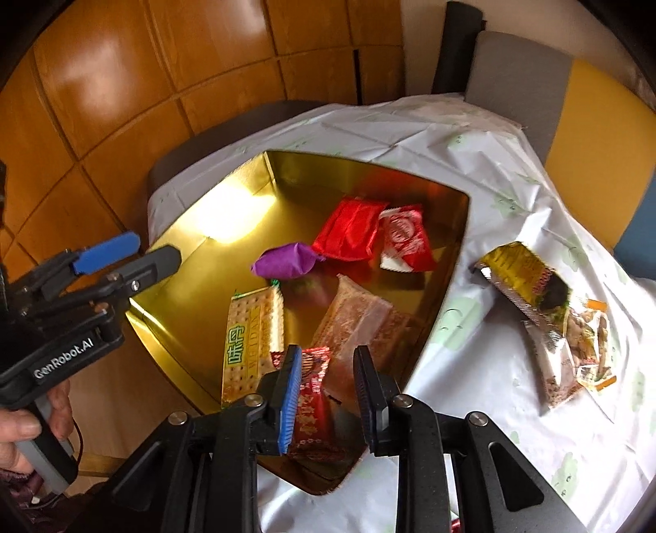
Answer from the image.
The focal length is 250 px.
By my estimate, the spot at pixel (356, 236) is 23.1 cm from the camera.
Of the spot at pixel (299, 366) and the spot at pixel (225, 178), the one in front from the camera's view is the spot at pixel (299, 366).
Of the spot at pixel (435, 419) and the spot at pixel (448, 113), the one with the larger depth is the spot at pixel (448, 113).
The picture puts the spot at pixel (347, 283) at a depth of 19.0 cm.
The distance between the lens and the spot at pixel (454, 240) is 22.9 cm.
